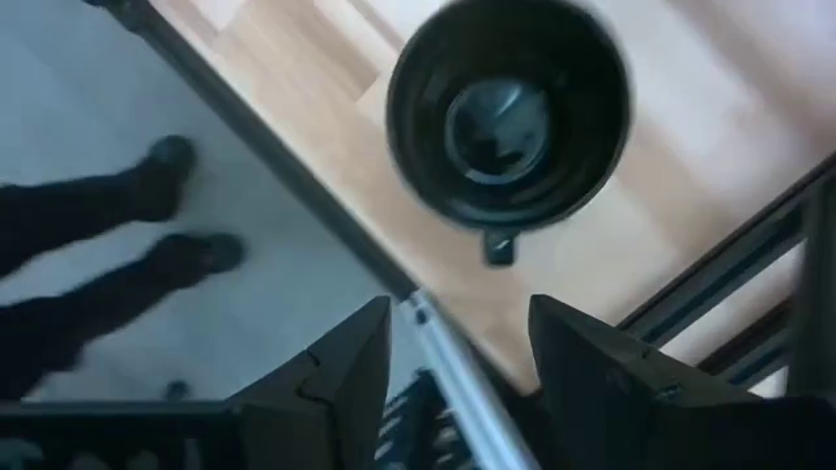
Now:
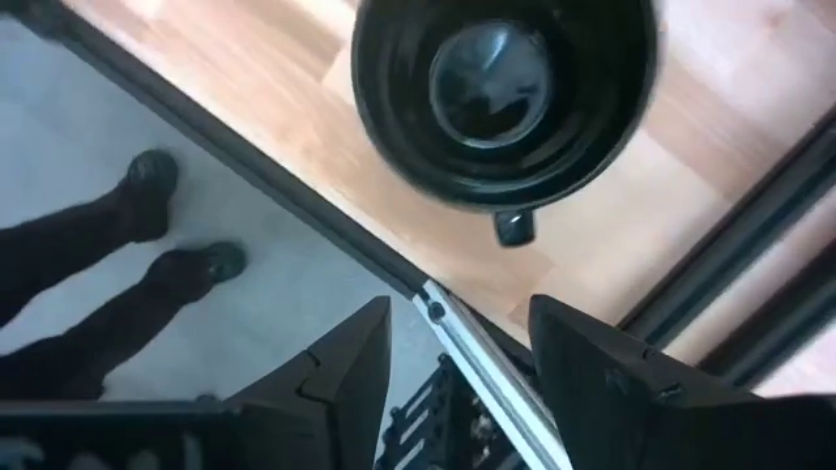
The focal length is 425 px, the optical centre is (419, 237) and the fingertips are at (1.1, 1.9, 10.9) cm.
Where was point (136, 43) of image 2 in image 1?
[206, 47]
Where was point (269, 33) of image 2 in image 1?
[319, 56]
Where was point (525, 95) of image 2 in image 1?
[526, 143]
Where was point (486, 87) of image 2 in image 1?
[495, 132]
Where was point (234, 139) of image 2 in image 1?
[267, 138]
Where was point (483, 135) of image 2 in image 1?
[484, 170]
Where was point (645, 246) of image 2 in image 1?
[613, 289]
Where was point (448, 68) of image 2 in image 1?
[465, 111]
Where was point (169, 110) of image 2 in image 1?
[217, 104]
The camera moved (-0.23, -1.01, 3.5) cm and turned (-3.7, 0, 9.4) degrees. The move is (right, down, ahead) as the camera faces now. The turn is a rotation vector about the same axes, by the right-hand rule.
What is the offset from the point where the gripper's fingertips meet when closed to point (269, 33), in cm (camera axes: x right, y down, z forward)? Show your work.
Same point in image 1: (319, 56)
Lens distortion: small
With the camera's turn undone = (319, 56) rotated by (3.7, 0, -9.4) degrees = (285, 42)
Shift in x = 285 - 269 = 16 px
Pixels from centre = 285 - 419 = -134 px
Depth = (focal length * move right - pixels from centre * move ahead) / shift = (425 * (-0.23) - (-134) * 3.5) / 16 = (-97.75 - (-469)) / 16 = 371.25 / 16 = 23.2 cm
Right of the camera = (x - centre x) * depth / focal length = (269 - 419) * 23.2 / 425 = -8.2 cm
Down from the camera = (y - centre y) * depth / focal length = (33 - 237) * 23.2 / 425 = -11.1 cm
Offset = (right, down, depth) - fingertips = (-8.2, -11.1, 23.2) - (1.1, 1.9, 10.9) = (-9.3, -13.0, 12.3) cm
Between the fingers? no
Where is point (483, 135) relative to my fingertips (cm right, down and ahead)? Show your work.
Same point in image 1: (484, 170)
Lens distortion: small
With the camera's turn undone = (484, 170) rotated by (3.7, 0, -9.4) degrees = (471, 132)
Shift in x = 471 - 483 = -12 px
Pixels from centre = 471 - 419 = 52 px
Depth = (focal length * move right - pixels from centre * move ahead) / shift = (425 * (-0.23) - 52 * 3.5) / (-12) = (-97.75 - 182) / (-12) = -279.75 / (-12) = 23.3 cm
Right of the camera = (x - centre x) * depth / focal length = (483 - 419) * 23.3 / 425 = 3.5 cm
Down from the camera = (y - centre y) * depth / focal length = (135 - 237) * 23.3 / 425 = -5.6 cm
Offset = (right, down, depth) - fingertips = (3.5, -5.6, 23.3) - (1.1, 1.9, 10.9) = (2.4, -7.5, 12.4) cm
Between the fingers? no
